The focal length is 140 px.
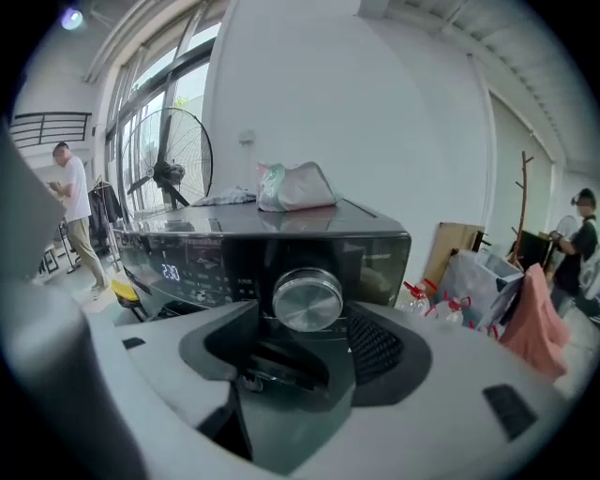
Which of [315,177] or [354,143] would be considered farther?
[354,143]

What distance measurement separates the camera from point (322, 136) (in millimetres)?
847

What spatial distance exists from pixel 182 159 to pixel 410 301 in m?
1.891

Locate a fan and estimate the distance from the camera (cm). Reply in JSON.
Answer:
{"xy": [172, 172], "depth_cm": 74.5}

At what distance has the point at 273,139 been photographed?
2.889 ft

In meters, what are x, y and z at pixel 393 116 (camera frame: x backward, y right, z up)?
(-0.726, 0.667, 0.847)

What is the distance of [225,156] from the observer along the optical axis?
3.065 feet

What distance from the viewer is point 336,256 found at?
0.105m

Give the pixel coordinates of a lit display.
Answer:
[171,273]

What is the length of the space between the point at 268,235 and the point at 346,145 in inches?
40.37

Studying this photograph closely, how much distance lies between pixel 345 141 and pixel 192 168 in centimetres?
117.3

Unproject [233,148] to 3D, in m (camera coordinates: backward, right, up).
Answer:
(-0.917, -0.497, 0.652)

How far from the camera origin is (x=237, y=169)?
0.970m

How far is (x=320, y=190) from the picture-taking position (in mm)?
258

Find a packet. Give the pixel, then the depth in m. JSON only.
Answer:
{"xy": [294, 187], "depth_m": 0.237}

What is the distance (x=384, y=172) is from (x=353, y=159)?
0.814 feet

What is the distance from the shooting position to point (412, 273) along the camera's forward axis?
3.668 ft

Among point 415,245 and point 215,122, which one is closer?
point 215,122

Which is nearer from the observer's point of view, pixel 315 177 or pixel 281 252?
pixel 281 252

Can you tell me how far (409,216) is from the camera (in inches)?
38.01

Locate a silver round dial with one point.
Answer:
[307, 298]
